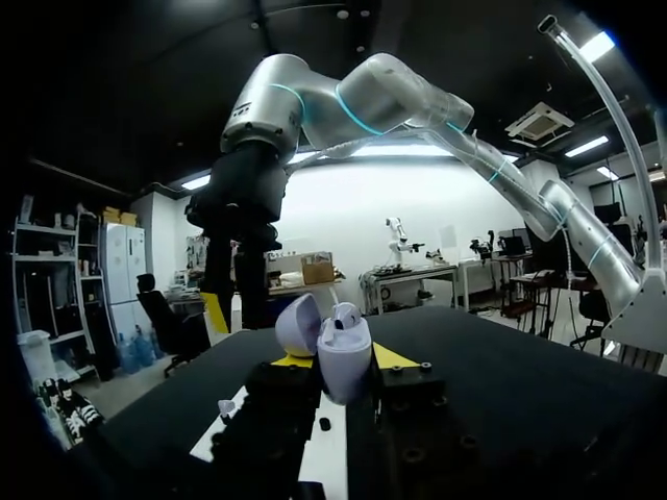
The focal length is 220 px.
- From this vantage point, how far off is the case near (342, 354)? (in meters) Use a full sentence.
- The camera is separated from the case near (342, 354) by 0.080 meters.
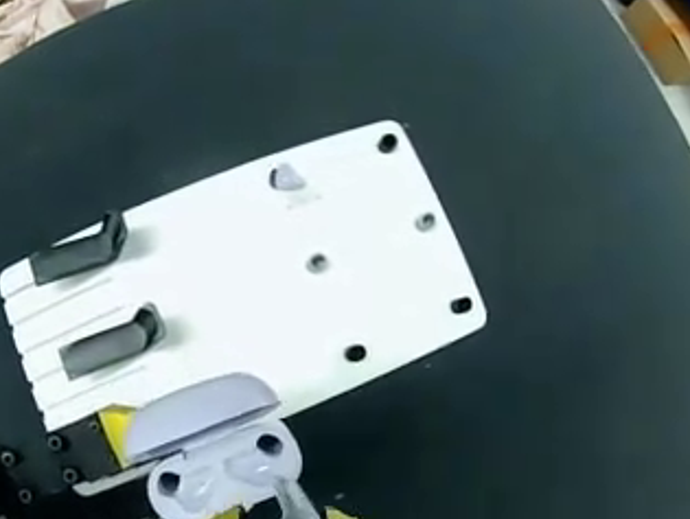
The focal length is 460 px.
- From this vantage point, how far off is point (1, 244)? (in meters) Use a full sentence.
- The camera is separated from point (1, 244) by 0.257 meters.
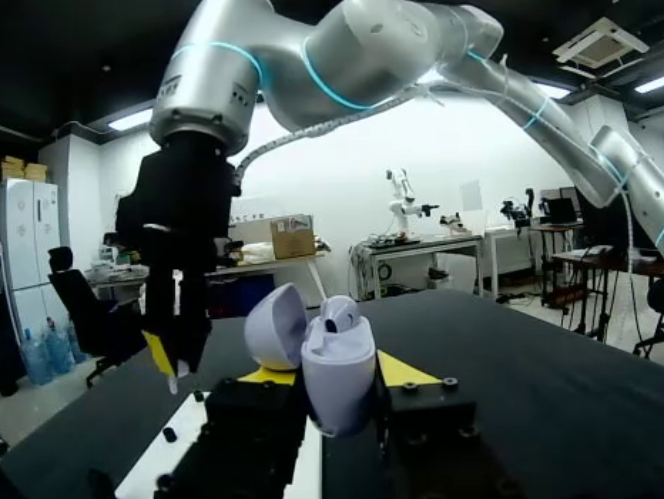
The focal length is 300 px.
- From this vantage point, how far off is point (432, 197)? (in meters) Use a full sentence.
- The camera is separated from point (432, 197) by 3.132 meters.
